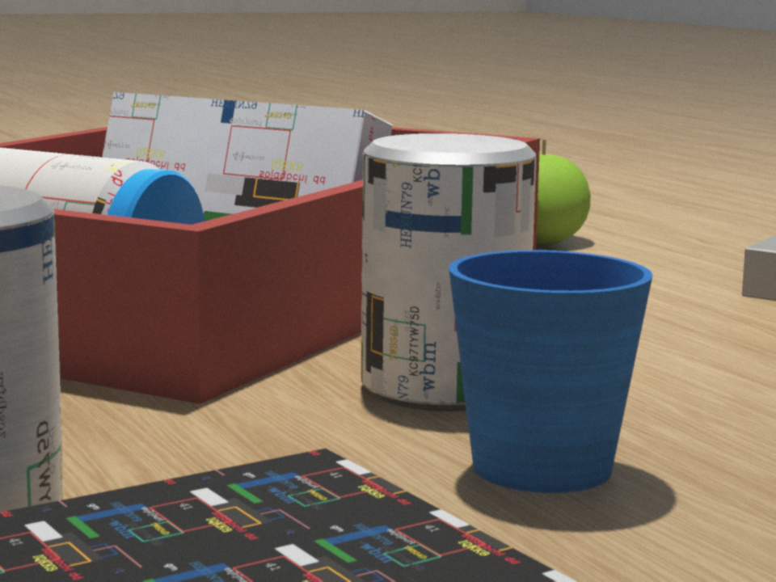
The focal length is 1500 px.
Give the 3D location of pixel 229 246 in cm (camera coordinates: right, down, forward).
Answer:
(-6.8, -1.9, 64.7)

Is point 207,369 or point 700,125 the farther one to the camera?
point 700,125

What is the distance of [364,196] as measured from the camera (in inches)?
25.21

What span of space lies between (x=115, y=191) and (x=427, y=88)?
139.3cm

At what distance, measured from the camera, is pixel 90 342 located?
2.174 feet

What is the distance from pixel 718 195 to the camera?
121.9cm

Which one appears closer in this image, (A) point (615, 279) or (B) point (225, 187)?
(A) point (615, 279)

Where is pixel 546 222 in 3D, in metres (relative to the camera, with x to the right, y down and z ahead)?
(0.102, -0.044, 0.973)

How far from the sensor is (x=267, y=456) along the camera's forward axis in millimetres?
577

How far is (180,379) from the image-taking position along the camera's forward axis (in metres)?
0.643

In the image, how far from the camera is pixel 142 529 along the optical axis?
42.9cm

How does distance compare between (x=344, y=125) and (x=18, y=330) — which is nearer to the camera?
(x=18, y=330)

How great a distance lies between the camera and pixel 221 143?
0.863 metres

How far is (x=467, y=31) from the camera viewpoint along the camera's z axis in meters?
3.631

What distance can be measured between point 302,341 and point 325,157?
154 mm

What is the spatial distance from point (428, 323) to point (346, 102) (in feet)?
4.295

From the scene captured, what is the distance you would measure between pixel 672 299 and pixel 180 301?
32.8 centimetres
